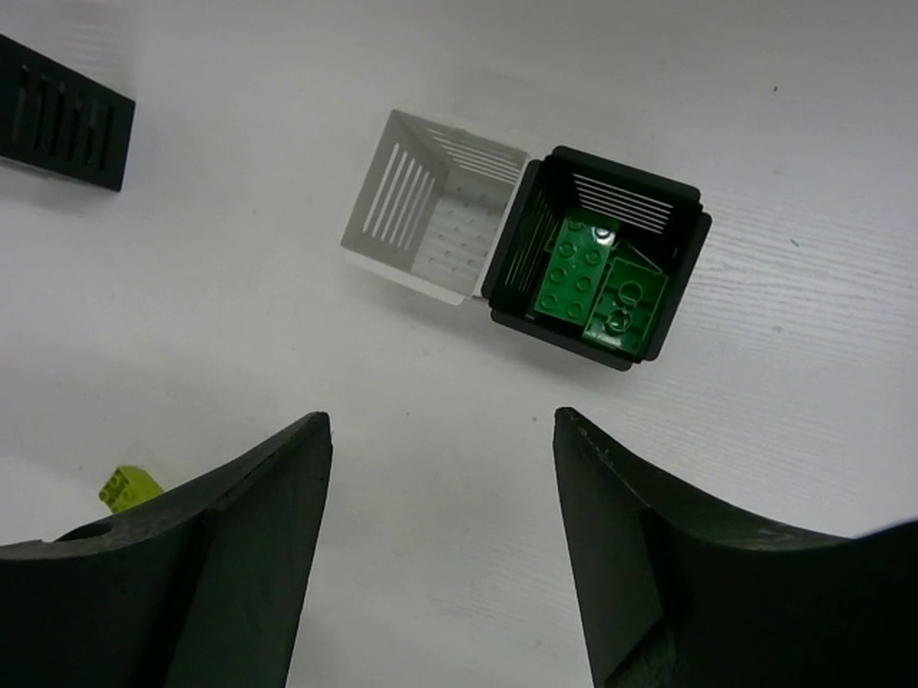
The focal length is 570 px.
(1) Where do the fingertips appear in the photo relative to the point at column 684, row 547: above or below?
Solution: Above
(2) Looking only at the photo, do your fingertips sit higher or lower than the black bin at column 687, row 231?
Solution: Lower
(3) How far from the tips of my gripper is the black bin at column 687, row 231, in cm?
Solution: 17.0 centimeters
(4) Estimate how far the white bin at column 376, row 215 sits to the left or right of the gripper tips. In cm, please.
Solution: Left: 4.1 centimeters
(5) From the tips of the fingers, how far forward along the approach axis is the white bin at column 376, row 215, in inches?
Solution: 6.8 inches
